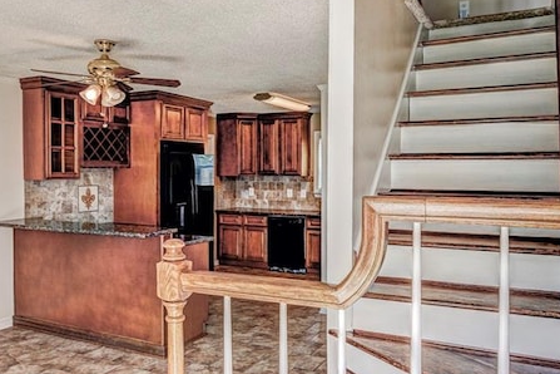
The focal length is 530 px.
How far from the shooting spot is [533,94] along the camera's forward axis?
11.2ft

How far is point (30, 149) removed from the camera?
5026 millimetres

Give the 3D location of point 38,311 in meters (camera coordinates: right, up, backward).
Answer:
(-2.28, -1.18, -4.86)

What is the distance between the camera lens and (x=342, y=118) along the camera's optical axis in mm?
2618

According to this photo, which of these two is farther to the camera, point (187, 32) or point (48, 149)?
point (48, 149)

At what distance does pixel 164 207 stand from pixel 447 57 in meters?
3.55

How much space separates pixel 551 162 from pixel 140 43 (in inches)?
107

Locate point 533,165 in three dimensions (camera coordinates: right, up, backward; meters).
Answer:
(1.40, 0.12, -3.03)

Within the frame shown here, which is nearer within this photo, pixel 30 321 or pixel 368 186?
pixel 368 186

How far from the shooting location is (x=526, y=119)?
321 cm

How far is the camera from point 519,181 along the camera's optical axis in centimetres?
305

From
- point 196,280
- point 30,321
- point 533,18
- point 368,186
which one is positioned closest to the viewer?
point 196,280

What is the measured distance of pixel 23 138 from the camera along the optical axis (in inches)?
199

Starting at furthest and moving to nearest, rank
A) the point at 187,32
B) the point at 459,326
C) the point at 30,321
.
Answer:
the point at 30,321, the point at 187,32, the point at 459,326

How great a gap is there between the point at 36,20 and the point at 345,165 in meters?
2.03

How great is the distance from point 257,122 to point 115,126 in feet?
8.26

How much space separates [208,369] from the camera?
3897 mm

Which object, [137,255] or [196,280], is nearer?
[196,280]

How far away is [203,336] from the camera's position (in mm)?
4681

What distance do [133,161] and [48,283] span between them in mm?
1840

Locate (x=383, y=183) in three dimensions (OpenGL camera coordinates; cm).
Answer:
(62, 2, -323)

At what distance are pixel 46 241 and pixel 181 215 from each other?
189 centimetres

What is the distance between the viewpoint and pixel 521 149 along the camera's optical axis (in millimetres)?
3259
